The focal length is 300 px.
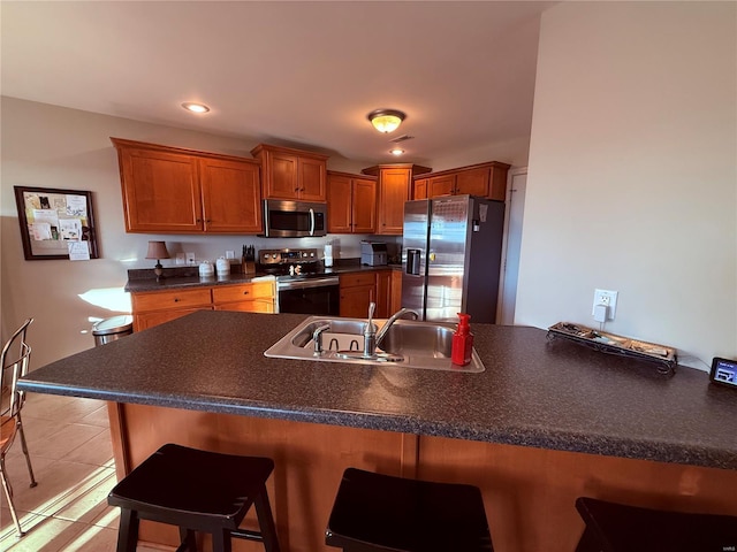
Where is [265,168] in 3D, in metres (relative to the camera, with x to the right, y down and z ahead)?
(-1.10, -1.15, 3.22)

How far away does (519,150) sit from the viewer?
3.35m

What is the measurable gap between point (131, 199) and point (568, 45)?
128 inches

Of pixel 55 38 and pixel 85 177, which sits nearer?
pixel 55 38

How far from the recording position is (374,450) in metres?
1.02

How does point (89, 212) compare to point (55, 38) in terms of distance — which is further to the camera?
point (89, 212)

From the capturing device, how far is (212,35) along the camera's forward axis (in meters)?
1.59

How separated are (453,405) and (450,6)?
1.67 meters

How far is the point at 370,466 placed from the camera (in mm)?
1032

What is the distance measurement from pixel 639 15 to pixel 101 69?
2850 millimetres

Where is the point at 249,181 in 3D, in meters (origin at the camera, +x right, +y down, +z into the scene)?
(-1.27, -1.01, 3.21)

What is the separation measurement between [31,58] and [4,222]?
1.35 meters

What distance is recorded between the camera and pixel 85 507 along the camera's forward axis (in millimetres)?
1499

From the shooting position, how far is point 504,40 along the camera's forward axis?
1.62m

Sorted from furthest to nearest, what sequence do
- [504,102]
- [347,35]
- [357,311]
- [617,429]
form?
[357,311] > [504,102] > [347,35] > [617,429]

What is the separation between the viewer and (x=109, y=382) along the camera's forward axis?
35.1 inches

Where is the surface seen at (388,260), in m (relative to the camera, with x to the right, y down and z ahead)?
(0.30, -0.23, 4.44)

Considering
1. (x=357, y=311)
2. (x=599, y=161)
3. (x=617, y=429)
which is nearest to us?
(x=617, y=429)

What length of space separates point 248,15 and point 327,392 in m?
1.74

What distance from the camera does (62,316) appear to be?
2658 mm

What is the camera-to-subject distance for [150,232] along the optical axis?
280 cm

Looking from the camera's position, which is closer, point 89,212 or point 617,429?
point 617,429

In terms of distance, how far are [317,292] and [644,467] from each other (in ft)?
9.72
